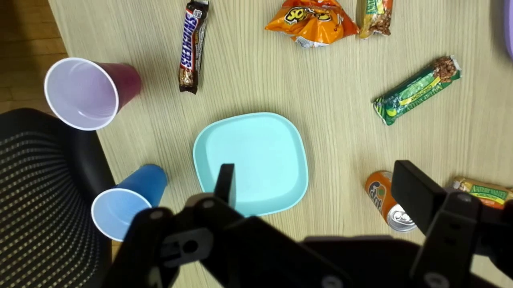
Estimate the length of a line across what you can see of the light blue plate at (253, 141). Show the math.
Actual size ~ 18.9 cm
Edge pixels: (197, 175), (305, 154)
Size in pixels = sqrt((305 - 197)**2 + (175 - 154)**2) = 110 px
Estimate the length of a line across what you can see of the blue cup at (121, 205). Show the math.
Actual size ~ 13.6 cm
Edge pixels: (98, 229), (161, 168)
Size in pixels = sqrt((161 - 98)**2 + (229 - 168)**2) = 88 px
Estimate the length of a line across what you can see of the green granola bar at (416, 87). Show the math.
Actual size ~ 4.2 cm
Edge pixels: (410, 78), (425, 100)
Size in pixels = sqrt((425 - 410)**2 + (100 - 78)**2) = 27 px
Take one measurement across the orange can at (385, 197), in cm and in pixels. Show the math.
Actual size ~ 11.0 cm
Edge pixels: (374, 172), (401, 231)
Size in pixels = sqrt((401 - 374)**2 + (231 - 172)**2) = 65 px
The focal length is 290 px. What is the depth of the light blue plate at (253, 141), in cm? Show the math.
Depth = focal length * actual size / size in pixels = 290 * 18.9 / 110 = 49.8 cm
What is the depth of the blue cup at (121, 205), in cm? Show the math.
Depth = focal length * actual size / size in pixels = 290 * 13.6 / 88 = 44.8 cm
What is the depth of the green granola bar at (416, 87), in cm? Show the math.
Depth = focal length * actual size / size in pixels = 290 * 4.2 / 27 = 45.1 cm
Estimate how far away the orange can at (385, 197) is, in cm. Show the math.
Depth = focal length * actual size / size in pixels = 290 * 11.0 / 65 = 49.1 cm
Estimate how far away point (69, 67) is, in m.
0.381
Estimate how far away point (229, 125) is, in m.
0.498
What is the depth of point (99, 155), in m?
0.823
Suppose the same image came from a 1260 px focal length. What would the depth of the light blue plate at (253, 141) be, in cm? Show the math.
Depth = focal length * actual size / size in pixels = 1260 * 18.9 / 110 = 216.5 cm
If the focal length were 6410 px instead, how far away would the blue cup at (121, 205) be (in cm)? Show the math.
Depth = focal length * actual size / size in pixels = 6410 * 13.6 / 88 = 990.6 cm
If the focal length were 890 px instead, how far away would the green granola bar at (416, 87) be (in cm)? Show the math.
Depth = focal length * actual size / size in pixels = 890 * 4.2 / 27 = 138.4 cm
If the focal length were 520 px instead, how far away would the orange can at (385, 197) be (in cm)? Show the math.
Depth = focal length * actual size / size in pixels = 520 * 11.0 / 65 = 88.0 cm
